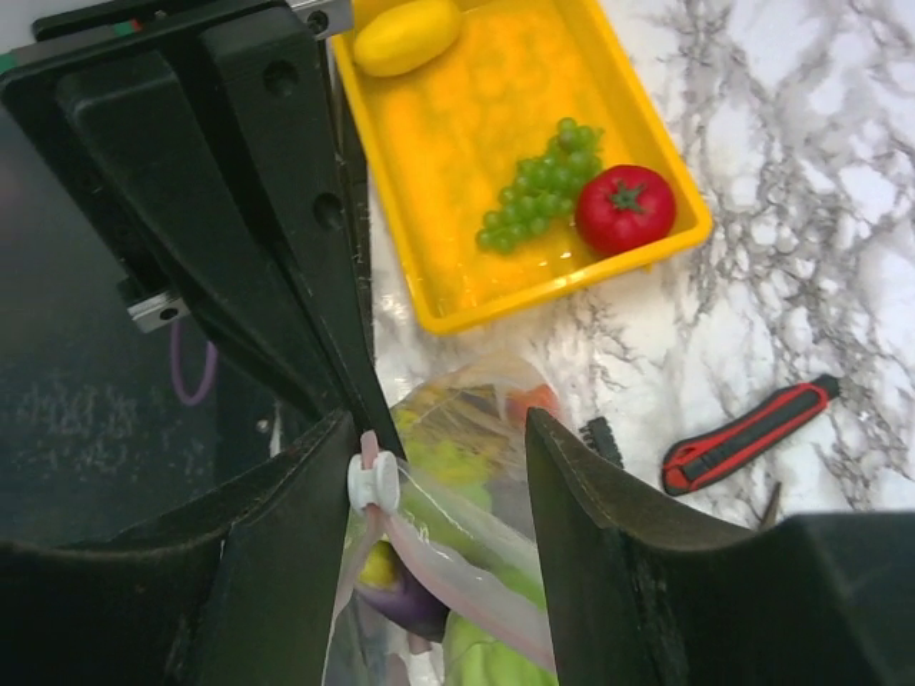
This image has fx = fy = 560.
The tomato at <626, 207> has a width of 3.1 in.
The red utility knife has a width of 1.2 in.
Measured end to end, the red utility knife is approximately 6.2 in.
